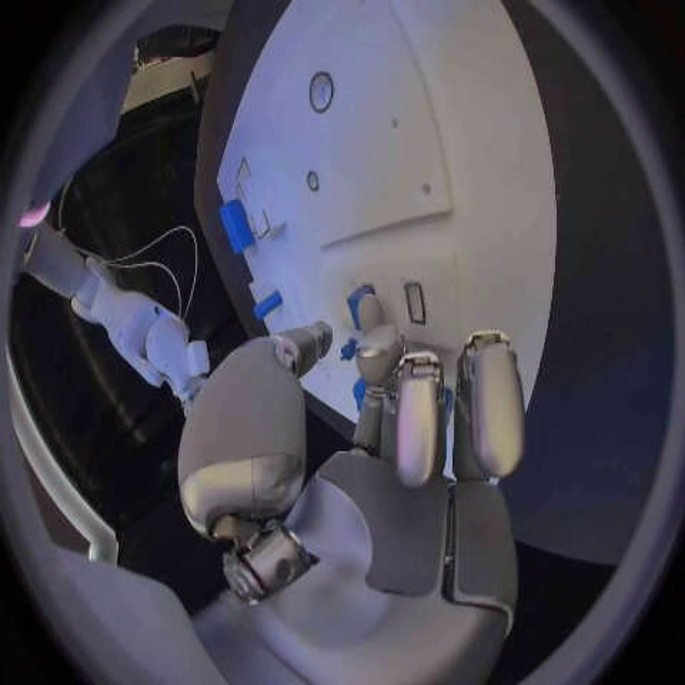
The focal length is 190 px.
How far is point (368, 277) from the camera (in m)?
0.134
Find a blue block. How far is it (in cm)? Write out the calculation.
Pixel: (234, 217)
Edges: (228, 203), (245, 247)
Apparent size = sqrt((245 - 228)^2 + (247 - 203)^2) = 47 px
True size ≈ 5.6 cm
Distance from the camera = focal length * true size / apparent size = 190 * 5.6 / 47 = 22.6 cm
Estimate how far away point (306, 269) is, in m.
0.189
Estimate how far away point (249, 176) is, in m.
0.160
